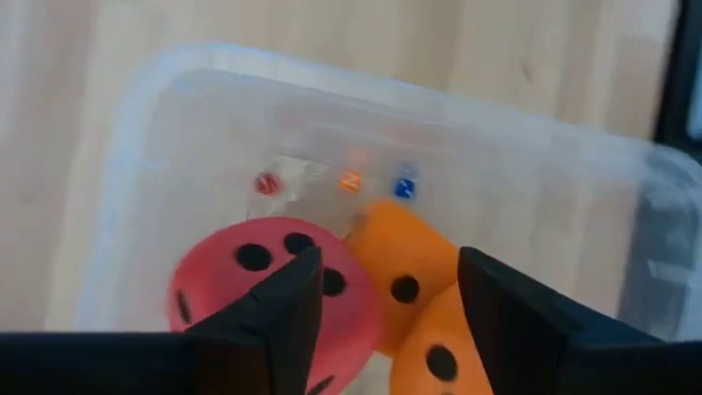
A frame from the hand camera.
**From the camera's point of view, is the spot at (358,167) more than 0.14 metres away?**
Yes.

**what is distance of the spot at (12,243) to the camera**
Approx. 25.8 centimetres.

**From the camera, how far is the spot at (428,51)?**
Approx. 29.4 centimetres.

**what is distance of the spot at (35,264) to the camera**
Approx. 26.1 centimetres.

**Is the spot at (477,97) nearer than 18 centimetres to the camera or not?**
No.

